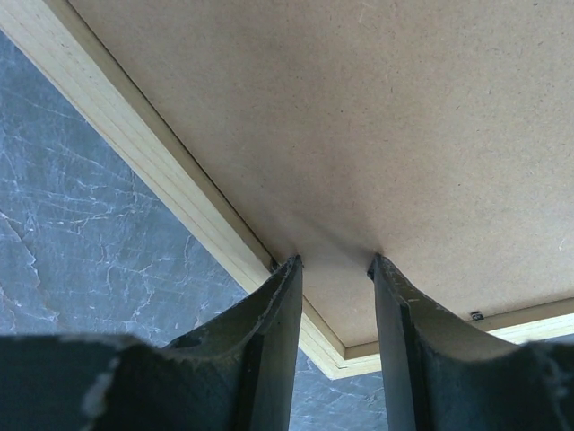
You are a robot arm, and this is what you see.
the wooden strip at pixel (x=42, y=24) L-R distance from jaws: 7 centimeters to the left
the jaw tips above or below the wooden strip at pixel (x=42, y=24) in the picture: below
